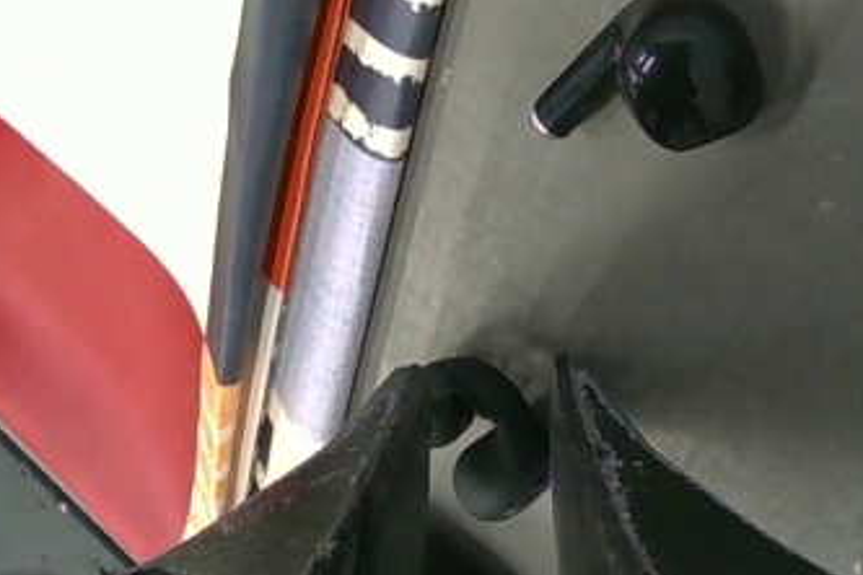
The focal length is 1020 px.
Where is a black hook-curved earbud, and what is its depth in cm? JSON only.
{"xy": [504, 464], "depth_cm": 15.2}
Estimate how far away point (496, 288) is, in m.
0.15
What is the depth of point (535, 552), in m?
0.17
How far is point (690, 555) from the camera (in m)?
0.08
